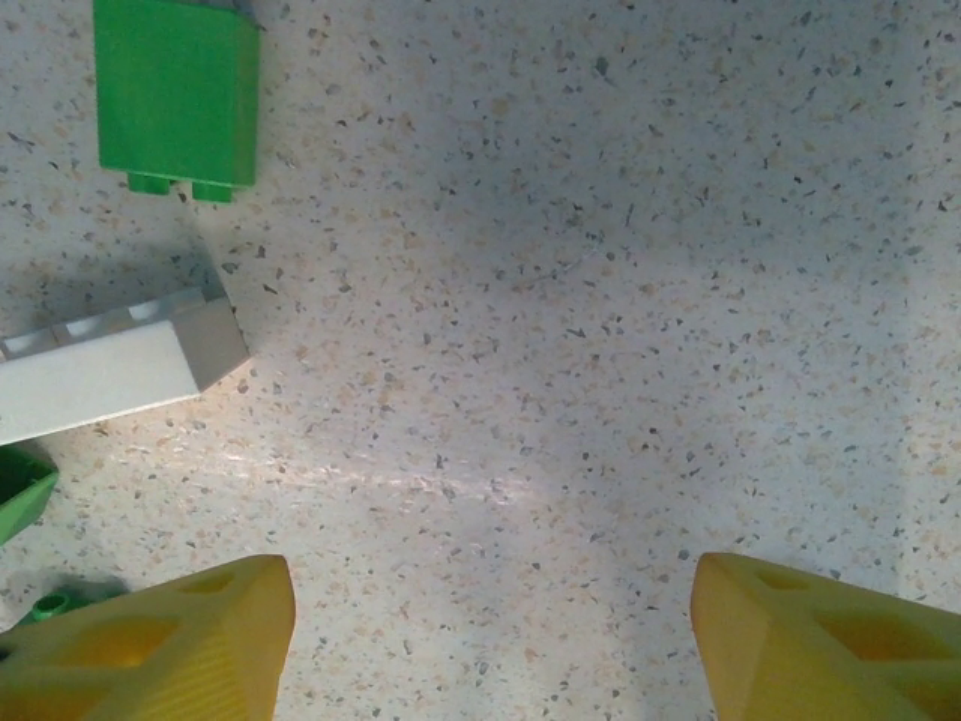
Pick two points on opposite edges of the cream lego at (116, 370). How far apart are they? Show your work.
Real size: about 2.4 cm
Edge pixels: (102, 315), (128, 414)
Size in pixels = sqrt((128 - 102)^2 + (414 - 315)^2) = 102 px
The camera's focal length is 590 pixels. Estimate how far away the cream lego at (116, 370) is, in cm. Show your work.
Distance from the camera = focal length * real size / size in pixels = 590 * 2.4 / 102 = 13.9 cm
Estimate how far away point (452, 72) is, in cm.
14.7
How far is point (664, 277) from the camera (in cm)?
16.1
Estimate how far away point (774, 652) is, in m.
0.069
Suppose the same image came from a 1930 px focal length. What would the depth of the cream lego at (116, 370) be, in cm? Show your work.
Distance from the camera = focal length * real size / size in pixels = 1930 * 2.4 / 102 = 45.4 cm
